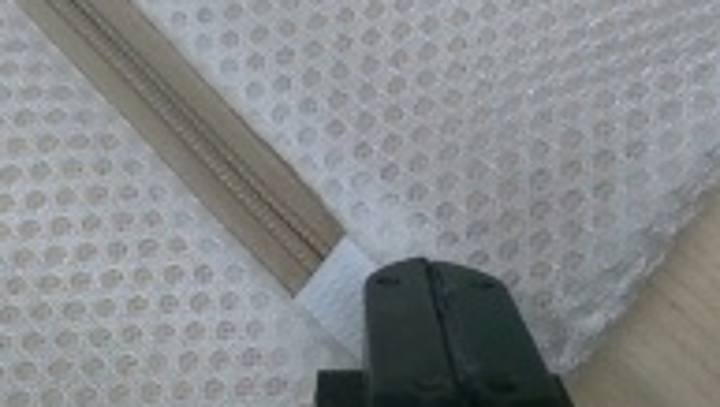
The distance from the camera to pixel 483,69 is 10.1 cm.
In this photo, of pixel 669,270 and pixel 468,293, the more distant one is pixel 669,270.
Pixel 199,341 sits 9.6 cm from the camera.
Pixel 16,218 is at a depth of 10.7 cm.
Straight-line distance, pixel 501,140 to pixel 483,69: 1.0 cm.
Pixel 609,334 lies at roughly 9.8 cm from the camera.
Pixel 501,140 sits 9.8 cm from the camera.
